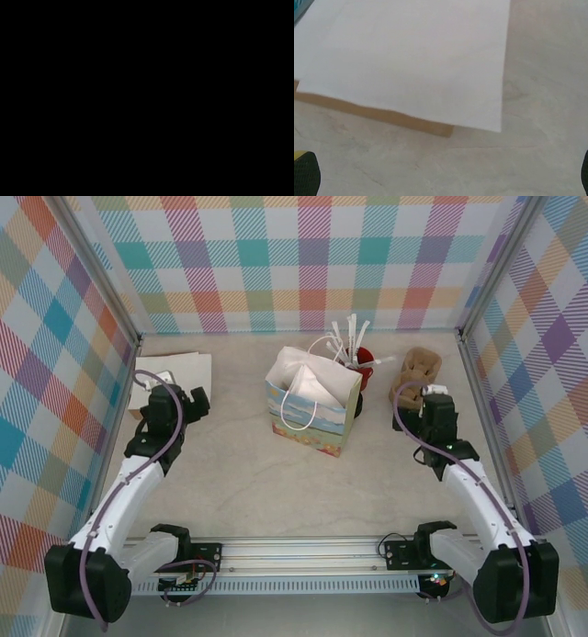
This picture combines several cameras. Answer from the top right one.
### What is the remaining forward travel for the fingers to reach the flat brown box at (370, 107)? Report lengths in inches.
5.5

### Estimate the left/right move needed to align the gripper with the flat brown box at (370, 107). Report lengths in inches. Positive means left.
2.9

